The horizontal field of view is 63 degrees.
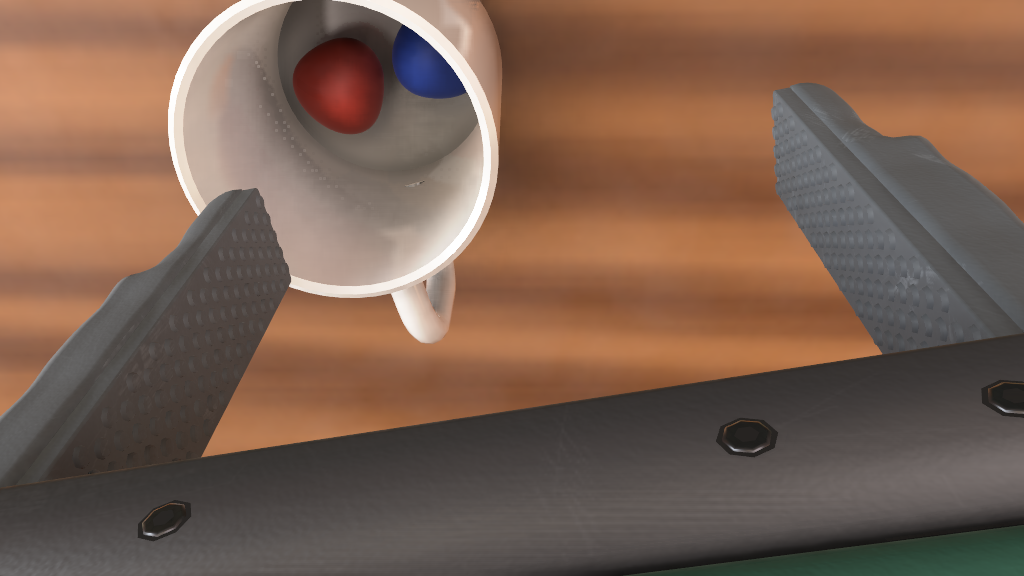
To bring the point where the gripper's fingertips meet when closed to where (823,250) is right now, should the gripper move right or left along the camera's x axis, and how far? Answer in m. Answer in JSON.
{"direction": "right", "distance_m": 0.056}

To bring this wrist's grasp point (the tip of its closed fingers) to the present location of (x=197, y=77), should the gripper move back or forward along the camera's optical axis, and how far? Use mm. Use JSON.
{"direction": "forward", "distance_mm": 41}

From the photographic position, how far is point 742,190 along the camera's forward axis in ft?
1.10

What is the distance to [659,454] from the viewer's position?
68 millimetres

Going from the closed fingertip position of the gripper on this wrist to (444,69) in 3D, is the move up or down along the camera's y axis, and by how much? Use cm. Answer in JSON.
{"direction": "up", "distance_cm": 5.1}

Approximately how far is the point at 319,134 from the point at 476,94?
0.392 feet

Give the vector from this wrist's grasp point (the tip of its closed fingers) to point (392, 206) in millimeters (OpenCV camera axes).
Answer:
(-43, -8, 114)

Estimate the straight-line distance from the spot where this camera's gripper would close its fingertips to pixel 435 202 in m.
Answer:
0.11

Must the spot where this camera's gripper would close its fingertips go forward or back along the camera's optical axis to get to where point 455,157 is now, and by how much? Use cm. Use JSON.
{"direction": "forward", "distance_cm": 12.9}

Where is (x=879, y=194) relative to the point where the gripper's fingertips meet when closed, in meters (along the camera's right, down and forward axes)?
(0.053, 0.008, -0.061)

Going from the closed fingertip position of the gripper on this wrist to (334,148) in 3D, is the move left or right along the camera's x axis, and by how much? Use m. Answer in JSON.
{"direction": "left", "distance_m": 0.069}

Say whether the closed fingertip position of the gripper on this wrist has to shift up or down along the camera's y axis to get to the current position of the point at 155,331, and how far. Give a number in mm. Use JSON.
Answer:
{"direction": "down", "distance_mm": 28}

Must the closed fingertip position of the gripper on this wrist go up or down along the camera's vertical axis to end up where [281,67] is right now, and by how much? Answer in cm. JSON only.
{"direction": "up", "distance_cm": 5.9}

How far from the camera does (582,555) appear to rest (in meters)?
0.06

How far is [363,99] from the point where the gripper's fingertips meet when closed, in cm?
12.3

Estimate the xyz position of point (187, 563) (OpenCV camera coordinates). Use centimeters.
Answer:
(-2.6, 2.2, 6.8)

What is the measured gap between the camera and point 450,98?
0.31m

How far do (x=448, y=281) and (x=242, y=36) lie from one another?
4.29 inches

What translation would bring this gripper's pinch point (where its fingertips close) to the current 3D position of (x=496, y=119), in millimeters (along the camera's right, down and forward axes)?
(-5, -25, 49)
